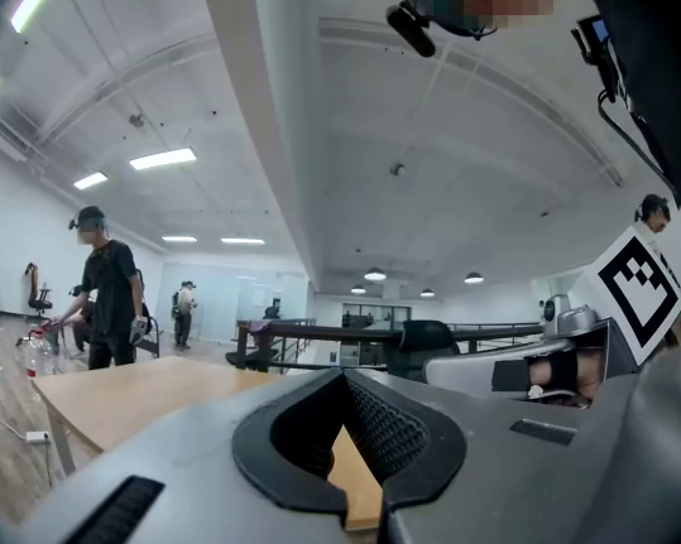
Say which is more distant from the camera: the spot at <265, 149> or the spot at <451, 163>. The spot at <451, 163>
Tell me the distance between the camera and the spot at <295, 227>. (Unit: cm) Approximately 236 cm
camera to the spot at <229, 129> distance pls
(Unit: cm) Approximately 221 cm
